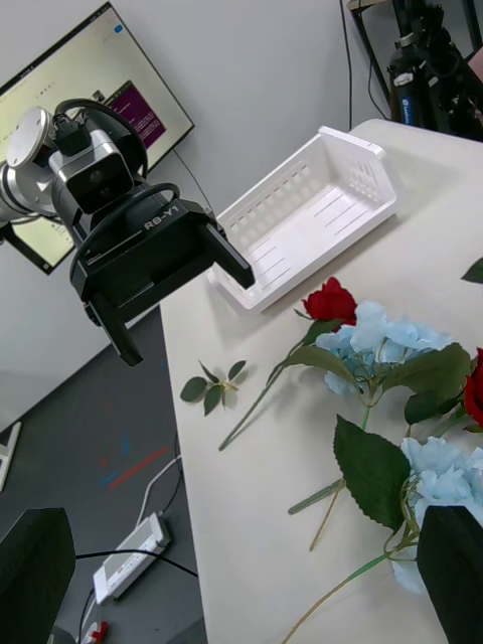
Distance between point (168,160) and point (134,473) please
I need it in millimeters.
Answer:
1687 mm
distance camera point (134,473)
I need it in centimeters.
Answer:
189.2 cm
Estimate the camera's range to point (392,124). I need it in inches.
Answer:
36.5 in
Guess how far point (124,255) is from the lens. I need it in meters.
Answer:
0.286 m
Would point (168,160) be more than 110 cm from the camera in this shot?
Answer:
yes
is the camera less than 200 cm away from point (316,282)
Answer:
yes
